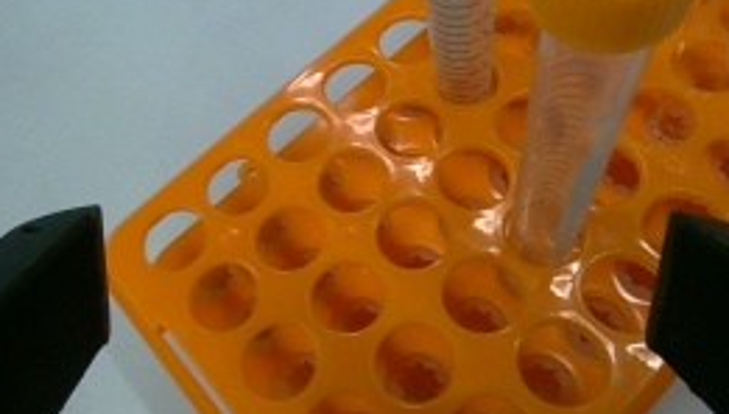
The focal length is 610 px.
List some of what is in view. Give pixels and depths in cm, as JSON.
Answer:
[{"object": "orange-capped tube", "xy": [590, 88], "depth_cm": 9.5}, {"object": "orange rack", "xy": [353, 311], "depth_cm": 15.2}]

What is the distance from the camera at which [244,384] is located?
0.141 meters

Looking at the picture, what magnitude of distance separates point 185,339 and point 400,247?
0.190ft

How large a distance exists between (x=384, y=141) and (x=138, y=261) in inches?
2.91

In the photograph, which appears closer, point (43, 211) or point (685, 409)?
point (685, 409)

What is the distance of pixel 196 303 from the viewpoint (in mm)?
152

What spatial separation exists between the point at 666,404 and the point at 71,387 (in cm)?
15.6

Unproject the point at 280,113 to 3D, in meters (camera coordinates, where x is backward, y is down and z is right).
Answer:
(-0.174, -0.027, -0.025)

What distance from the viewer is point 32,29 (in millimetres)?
274

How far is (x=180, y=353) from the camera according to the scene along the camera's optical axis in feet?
0.495

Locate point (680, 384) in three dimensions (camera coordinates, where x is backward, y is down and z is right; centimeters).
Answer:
(-17.5, 4.9, 8.6)

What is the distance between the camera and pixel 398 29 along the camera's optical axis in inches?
7.50

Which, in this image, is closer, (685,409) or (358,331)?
(358,331)

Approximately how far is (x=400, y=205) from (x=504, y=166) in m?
0.029

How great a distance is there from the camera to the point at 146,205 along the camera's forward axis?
0.166 m

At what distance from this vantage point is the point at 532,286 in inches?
5.71

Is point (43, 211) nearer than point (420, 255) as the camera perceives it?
No

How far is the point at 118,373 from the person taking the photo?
7.66 inches
